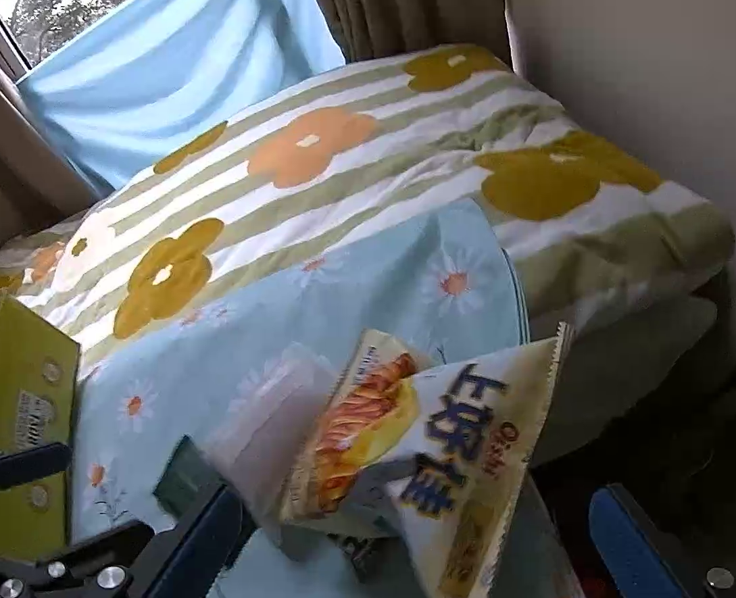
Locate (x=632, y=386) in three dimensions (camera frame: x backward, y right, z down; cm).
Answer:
(-48.1, 36.6, 11.0)

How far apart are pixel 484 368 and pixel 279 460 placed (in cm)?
12.6

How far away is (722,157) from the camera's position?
420mm

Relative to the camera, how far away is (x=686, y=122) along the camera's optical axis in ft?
1.561

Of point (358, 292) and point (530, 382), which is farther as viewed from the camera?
point (358, 292)

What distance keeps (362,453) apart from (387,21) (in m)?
1.290

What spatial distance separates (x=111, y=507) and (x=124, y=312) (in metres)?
0.585

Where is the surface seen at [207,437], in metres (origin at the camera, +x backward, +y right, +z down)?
(-0.270, -0.117, 0.094)

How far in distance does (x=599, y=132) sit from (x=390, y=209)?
57.8cm

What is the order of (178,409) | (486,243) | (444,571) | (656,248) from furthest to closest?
(656,248)
(178,409)
(486,243)
(444,571)

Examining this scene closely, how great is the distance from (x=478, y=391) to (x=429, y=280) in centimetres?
15.9

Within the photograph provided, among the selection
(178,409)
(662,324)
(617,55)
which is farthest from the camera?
(617,55)

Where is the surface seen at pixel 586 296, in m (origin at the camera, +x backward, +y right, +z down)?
(-0.401, 0.232, -0.010)

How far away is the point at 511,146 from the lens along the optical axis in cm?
62.7

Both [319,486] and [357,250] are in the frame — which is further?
[357,250]

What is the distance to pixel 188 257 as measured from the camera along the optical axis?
2.496 feet

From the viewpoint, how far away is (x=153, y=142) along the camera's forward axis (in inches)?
53.13

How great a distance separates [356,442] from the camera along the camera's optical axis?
145 millimetres

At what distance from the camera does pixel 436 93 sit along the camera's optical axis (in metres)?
0.822

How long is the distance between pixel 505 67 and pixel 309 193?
0.548 metres

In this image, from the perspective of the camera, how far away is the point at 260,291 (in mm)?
350

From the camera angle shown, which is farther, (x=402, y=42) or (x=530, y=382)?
(x=402, y=42)

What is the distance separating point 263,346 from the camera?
303 mm
